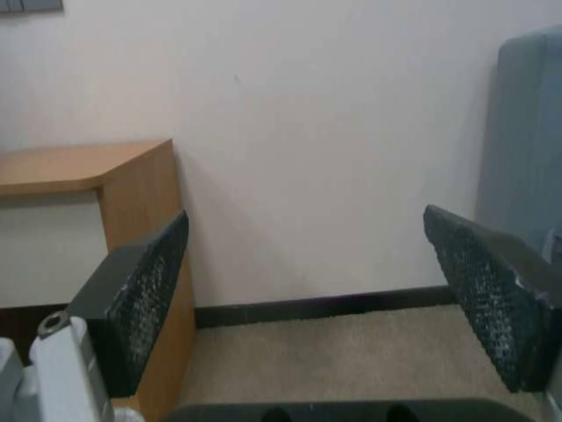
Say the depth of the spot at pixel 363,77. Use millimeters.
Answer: ~731 millimeters
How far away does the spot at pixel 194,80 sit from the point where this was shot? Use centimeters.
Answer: ~71.6 centimeters
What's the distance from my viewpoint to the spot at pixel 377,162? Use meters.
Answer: ~0.788 meters
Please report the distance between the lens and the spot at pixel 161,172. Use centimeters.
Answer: ~67.0 centimeters
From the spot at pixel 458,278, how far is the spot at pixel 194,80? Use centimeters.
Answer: ~72.6 centimeters
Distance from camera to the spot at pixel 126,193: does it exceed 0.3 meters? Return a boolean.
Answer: true
